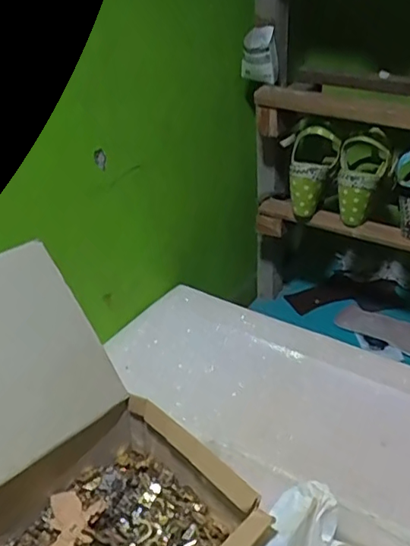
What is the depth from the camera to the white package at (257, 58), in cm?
85.3
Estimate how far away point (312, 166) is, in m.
0.860
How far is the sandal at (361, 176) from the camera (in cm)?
87.7
